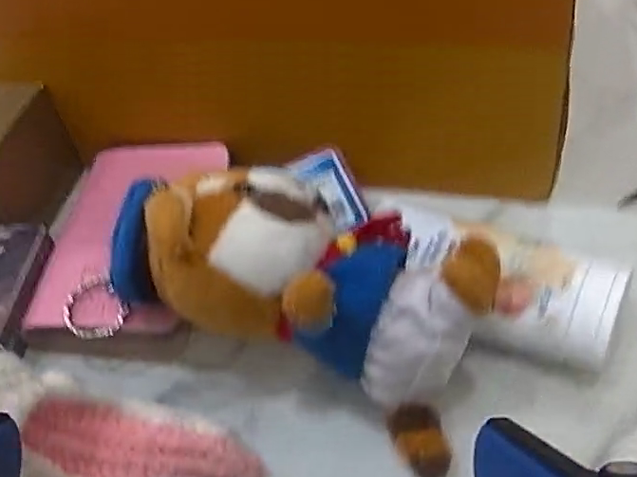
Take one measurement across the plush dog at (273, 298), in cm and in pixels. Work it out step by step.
Physical size ≈ 11.8 cm
Edge pixels: (113, 244), (457, 361)
Size in pixels = √((457 - 113)² + (361 - 244)²) = 363 px
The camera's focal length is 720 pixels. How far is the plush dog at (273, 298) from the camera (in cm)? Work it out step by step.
Distance = focal length × physical size / size in pixels = 720 × 11.8 / 363 = 23.4 cm
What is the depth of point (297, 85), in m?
0.28
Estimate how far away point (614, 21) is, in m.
0.36
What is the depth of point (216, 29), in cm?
26.7
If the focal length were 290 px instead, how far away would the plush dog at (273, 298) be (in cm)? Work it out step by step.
Distance = focal length × physical size / size in pixels = 290 × 11.8 / 363 = 9.4 cm
